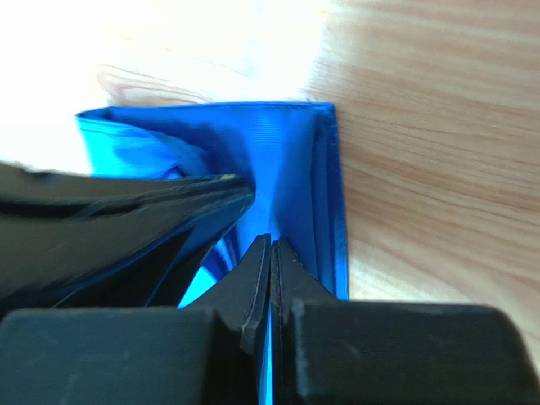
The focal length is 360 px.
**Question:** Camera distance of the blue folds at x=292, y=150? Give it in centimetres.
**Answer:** About 13.9 cm.

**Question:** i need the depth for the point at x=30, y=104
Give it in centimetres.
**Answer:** Approximately 25.3 cm.

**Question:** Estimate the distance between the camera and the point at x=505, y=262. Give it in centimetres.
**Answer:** Approximately 11.4 cm.

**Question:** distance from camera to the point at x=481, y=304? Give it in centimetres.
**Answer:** Estimated at 12.7 cm.

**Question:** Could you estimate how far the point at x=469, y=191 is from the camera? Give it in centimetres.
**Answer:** The depth is 11.2 cm.

